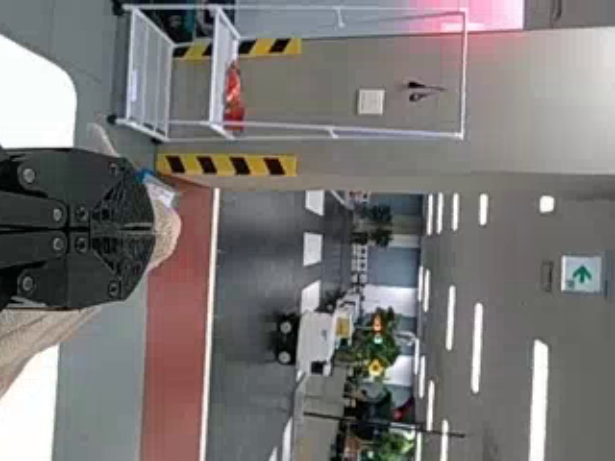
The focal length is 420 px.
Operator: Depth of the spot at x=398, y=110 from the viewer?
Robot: 2.04 metres
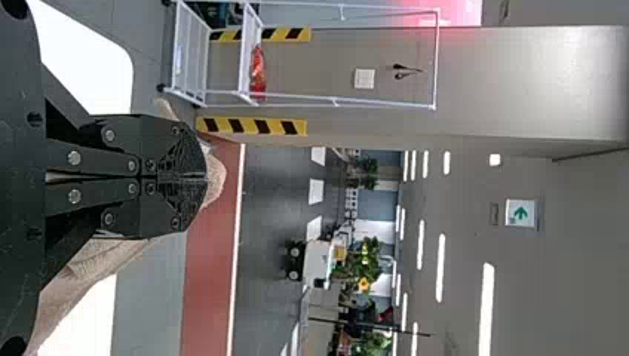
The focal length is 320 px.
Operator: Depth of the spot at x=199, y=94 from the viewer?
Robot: 2.14 metres
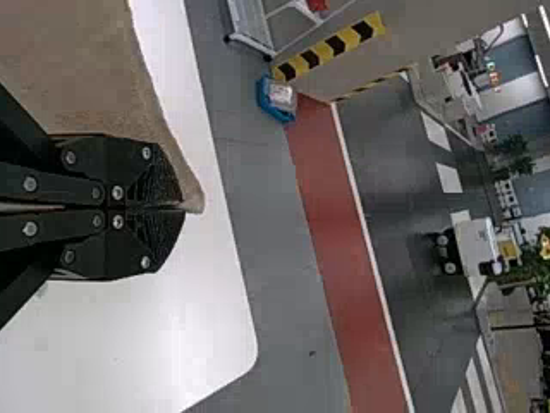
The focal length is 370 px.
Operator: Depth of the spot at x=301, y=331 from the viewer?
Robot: 2.07 metres
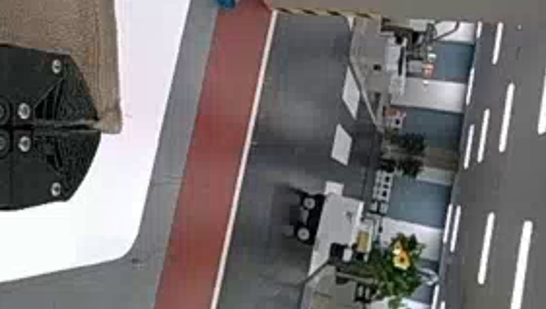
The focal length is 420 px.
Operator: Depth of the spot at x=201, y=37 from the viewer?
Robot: 2.22 metres
